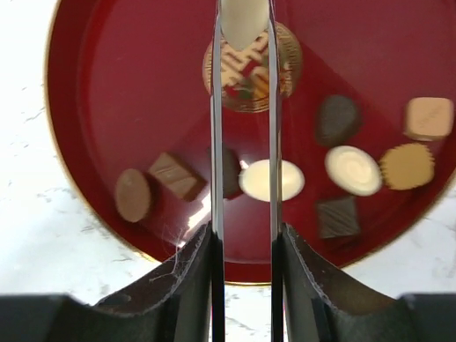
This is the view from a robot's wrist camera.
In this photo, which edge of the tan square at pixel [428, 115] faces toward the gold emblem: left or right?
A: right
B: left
B
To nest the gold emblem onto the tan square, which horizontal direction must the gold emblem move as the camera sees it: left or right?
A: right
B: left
A
